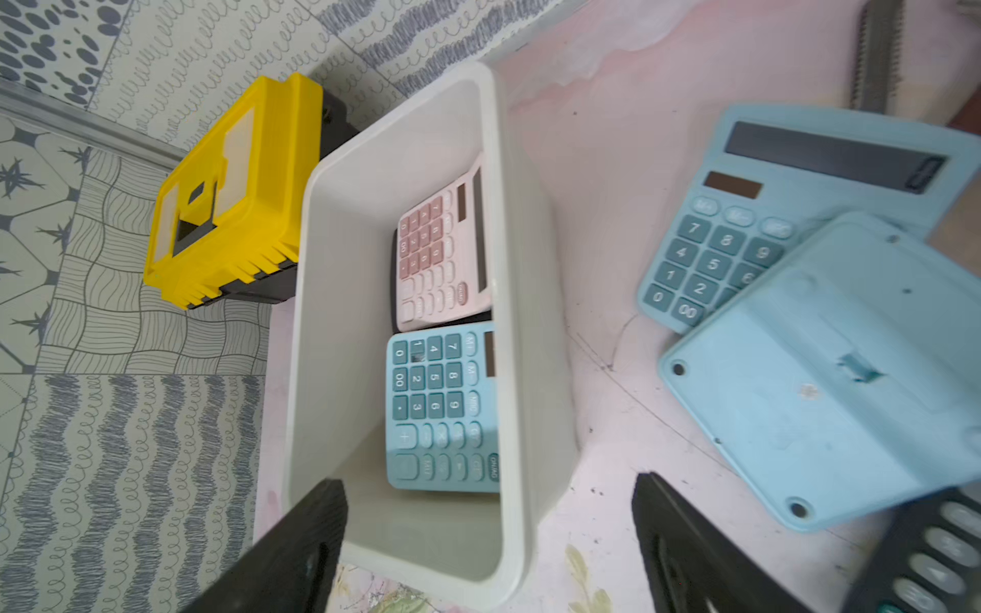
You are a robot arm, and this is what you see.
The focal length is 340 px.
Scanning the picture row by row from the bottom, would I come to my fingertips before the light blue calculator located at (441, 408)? Yes
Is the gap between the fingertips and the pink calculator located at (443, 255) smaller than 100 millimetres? No
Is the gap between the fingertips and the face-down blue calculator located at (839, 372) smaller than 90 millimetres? No
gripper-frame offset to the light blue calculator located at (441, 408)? Left by 37 millimetres, down by 107 millimetres and forward by 146 millimetres
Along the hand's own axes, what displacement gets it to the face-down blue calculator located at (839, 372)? Right by 185 millimetres, down by 25 millimetres and forward by 85 millimetres
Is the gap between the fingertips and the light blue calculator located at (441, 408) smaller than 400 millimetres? Yes
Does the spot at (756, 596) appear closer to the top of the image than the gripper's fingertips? No
